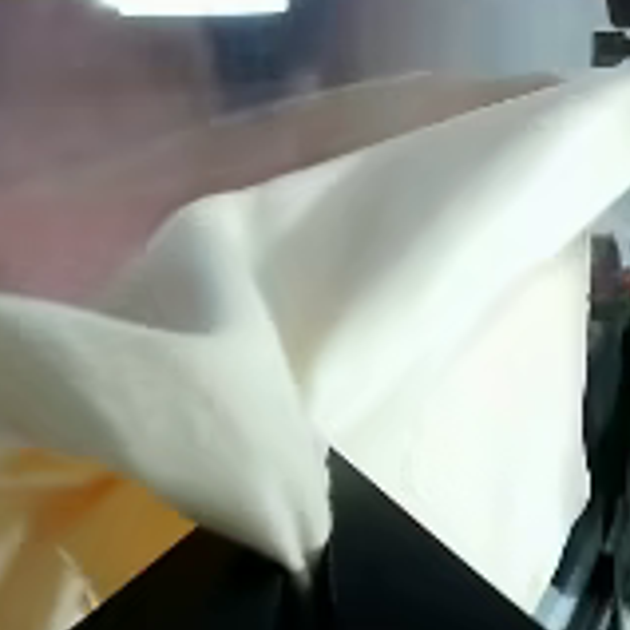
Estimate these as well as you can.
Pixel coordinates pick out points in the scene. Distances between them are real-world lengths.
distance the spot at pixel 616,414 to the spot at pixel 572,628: 20.1 cm
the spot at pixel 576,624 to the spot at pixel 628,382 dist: 23.1 cm
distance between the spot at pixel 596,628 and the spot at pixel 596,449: 18.5 cm
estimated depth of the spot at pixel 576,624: 88.2 cm
